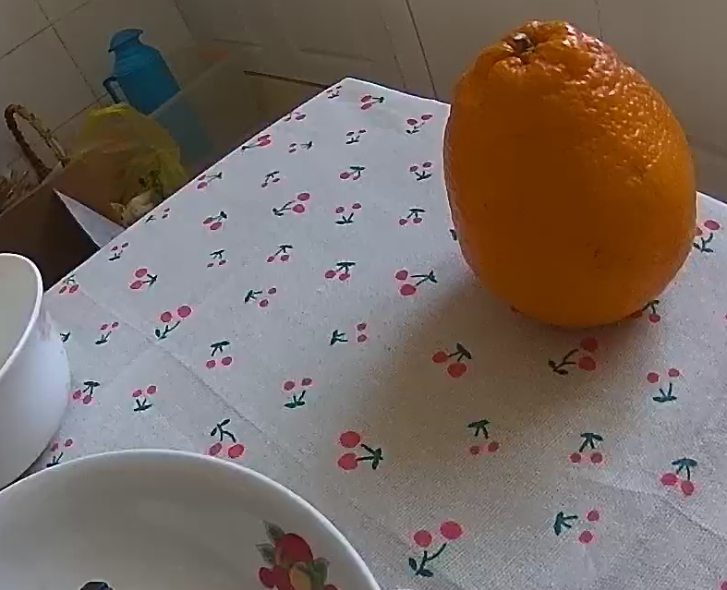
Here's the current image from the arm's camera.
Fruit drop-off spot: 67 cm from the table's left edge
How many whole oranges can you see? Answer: Just one
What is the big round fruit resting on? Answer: A cherry-print tablecloth
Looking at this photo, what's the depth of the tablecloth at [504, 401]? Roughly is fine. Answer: 207 mm.
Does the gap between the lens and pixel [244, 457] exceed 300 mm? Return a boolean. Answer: False
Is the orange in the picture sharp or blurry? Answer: Sharp
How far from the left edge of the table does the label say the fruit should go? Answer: The label says it should go 67 cm from the table's left edge.
